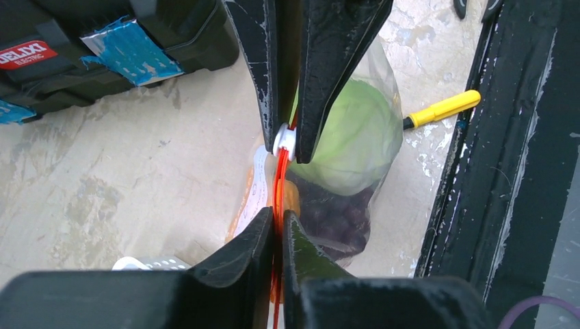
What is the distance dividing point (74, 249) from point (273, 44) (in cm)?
48.8

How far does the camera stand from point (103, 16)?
288 mm

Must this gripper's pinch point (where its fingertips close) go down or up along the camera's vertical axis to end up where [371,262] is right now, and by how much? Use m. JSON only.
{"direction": "down", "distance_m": 0.089}

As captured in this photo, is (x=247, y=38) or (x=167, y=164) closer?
(x=247, y=38)

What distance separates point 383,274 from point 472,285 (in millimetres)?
94

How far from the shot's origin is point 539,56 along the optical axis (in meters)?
0.340

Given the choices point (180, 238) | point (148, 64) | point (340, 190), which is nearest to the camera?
point (340, 190)

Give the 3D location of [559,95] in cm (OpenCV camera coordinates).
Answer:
(29.8, -7.9, 32.8)

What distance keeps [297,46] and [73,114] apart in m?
0.507

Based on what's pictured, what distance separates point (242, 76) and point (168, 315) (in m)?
0.417

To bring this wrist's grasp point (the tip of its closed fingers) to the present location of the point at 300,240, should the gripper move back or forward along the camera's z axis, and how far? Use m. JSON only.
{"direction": "back", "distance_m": 0.049}

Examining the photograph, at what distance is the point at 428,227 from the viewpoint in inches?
13.44

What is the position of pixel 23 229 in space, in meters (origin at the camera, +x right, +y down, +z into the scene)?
(-0.417, 0.099, 0.451)

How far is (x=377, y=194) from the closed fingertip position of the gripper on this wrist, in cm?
23.6

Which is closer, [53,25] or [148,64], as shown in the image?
[53,25]

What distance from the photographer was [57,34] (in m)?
0.285

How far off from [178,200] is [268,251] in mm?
338

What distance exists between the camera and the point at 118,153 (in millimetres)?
438

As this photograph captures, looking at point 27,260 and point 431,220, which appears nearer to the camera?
point 431,220

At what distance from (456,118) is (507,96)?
0.197ft

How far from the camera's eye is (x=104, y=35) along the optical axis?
0.291 metres

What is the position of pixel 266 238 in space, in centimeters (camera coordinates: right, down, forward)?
(-1.0, 2.5, 10.4)

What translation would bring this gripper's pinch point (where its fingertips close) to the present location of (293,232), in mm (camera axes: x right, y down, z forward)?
(7, 0, -40)

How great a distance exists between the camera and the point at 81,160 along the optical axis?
1.476 feet

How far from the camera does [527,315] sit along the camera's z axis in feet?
0.993

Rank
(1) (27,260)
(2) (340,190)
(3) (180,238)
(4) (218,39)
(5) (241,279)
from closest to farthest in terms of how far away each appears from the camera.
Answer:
(5) (241,279) < (2) (340,190) < (4) (218,39) < (3) (180,238) < (1) (27,260)

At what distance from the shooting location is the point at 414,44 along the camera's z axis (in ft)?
1.235
